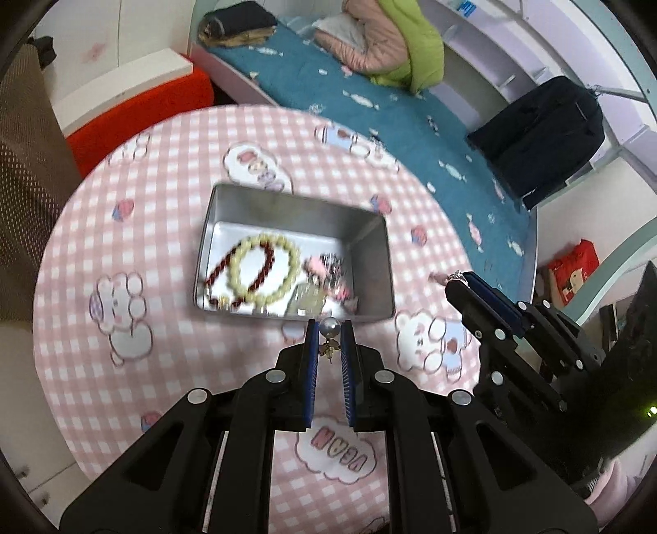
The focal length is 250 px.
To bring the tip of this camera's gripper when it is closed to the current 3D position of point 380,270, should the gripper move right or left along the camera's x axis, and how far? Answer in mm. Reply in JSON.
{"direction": "right", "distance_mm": 43}

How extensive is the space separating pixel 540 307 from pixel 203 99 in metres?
1.243

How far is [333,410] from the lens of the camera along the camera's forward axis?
20.2 cm

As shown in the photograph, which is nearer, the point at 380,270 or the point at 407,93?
the point at 380,270

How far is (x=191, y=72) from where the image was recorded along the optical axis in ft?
2.240

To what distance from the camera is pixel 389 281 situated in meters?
0.194

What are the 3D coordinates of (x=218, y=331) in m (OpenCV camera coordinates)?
(-0.092, 0.055, 0.190)

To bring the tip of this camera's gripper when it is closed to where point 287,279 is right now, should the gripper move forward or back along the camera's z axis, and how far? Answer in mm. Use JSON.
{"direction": "forward", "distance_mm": 93}

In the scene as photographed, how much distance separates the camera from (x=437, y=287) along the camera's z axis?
0.987ft

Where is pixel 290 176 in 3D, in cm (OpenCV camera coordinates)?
(-4.3, -9.8, 26.9)

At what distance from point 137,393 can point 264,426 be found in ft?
0.575

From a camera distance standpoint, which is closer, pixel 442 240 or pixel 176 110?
pixel 442 240

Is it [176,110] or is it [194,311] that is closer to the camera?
[194,311]

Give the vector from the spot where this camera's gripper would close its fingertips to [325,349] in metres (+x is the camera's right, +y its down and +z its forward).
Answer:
(-0.001, 0.007, -0.010)

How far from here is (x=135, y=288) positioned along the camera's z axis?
6.68 inches

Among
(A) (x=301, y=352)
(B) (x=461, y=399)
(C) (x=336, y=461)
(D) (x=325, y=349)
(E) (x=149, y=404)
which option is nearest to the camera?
(B) (x=461, y=399)

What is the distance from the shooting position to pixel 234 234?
22.1cm

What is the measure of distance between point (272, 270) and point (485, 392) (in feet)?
0.622

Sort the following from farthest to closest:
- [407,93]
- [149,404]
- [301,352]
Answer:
1. [407,93]
2. [149,404]
3. [301,352]

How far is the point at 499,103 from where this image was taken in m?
1.044

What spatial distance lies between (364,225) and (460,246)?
20.6 centimetres

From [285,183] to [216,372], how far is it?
201 millimetres

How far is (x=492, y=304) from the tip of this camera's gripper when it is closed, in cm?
10.3

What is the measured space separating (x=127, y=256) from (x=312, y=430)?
0.228 metres

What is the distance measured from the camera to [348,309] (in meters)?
0.240

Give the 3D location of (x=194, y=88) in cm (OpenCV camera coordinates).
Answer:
(-55.5, -72.6, 73.9)

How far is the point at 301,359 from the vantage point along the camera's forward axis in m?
0.088
